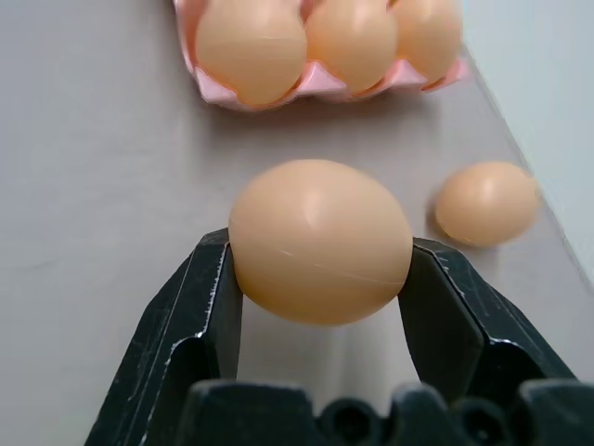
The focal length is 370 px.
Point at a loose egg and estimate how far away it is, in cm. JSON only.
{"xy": [319, 240], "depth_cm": 7.5}
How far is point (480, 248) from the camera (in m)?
0.169
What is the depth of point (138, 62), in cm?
14.3
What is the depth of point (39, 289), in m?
0.101
